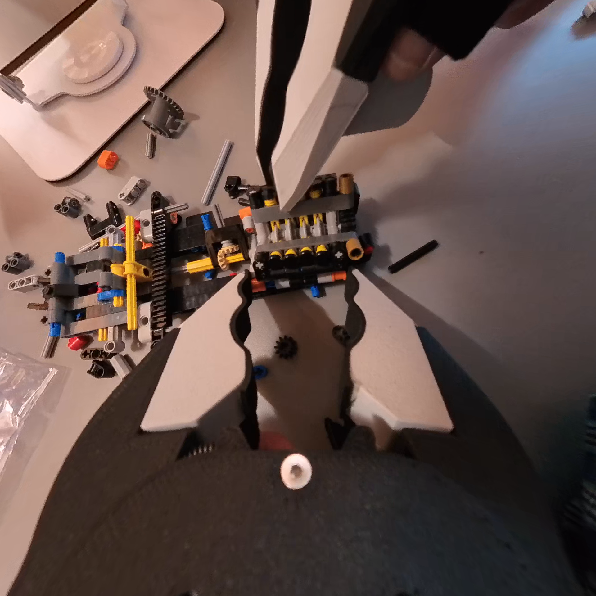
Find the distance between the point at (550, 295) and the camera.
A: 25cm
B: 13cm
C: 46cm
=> B
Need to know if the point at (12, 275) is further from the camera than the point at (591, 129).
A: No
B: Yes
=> B
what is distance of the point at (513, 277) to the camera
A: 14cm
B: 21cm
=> A
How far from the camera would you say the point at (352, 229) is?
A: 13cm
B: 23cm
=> A
